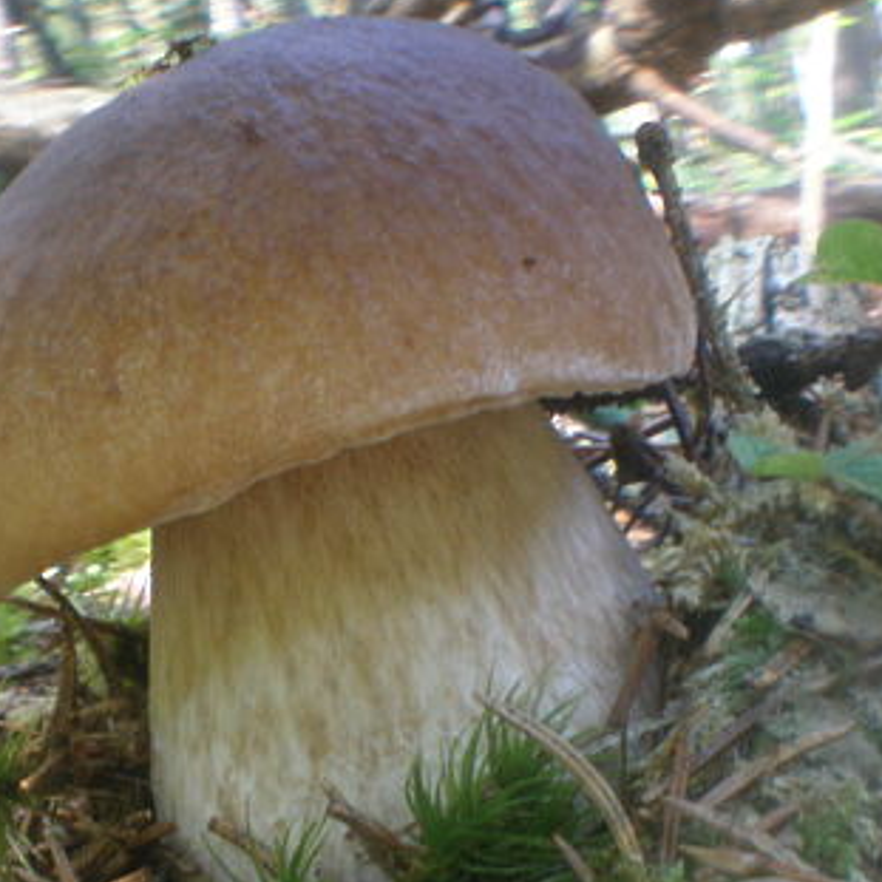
What is the Euclidean distance between the white mushroom stem at (378, 628) and the surface at (372, 316)?
=> 1.9 inches
What distance separates the white mushroom stem from the camera?
=> 8.1 inches
please estimate depth for the surface at (372, 316)
=> 6.8 inches
Please tell me the depth of the surface at (168, 137) as seen from the camera.
=> 7.4 inches
Give the depth of the surface at (659, 823) relative to the camera.
=> 7.3 inches
Distance of the surface at (412, 168) from the lens?
=> 7.1 inches
